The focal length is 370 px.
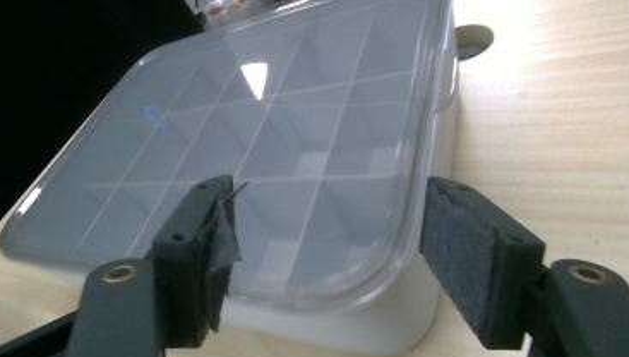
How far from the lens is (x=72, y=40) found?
94.5 cm

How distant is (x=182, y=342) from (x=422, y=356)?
157mm

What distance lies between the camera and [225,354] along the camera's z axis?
241 millimetres

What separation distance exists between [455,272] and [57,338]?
79mm

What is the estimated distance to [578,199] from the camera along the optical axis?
206mm

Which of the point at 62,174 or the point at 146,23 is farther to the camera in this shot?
the point at 146,23

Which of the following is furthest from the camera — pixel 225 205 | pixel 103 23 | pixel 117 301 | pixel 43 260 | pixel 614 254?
pixel 103 23

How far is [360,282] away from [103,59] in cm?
112.9

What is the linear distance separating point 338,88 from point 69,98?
3.242ft

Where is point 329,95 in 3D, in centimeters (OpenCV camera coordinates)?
(1.0, -5.4, 24.4)

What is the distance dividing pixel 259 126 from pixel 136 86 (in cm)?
18.1

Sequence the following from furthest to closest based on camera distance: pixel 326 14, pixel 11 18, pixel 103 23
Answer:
pixel 103 23, pixel 11 18, pixel 326 14

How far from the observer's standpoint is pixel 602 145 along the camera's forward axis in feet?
0.713

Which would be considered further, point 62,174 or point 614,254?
point 62,174

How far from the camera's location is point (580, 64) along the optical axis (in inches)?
9.98

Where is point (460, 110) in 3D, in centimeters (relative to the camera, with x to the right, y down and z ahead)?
(10.5, -4.9, 27.4)

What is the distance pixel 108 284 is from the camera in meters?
0.061

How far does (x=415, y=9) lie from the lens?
249 mm

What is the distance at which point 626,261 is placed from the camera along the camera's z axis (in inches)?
7.14

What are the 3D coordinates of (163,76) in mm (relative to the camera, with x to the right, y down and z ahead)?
(-147, -100, 355)

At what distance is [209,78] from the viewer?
12.69 inches

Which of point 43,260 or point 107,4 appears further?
point 107,4

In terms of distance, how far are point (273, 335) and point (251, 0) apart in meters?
1.867
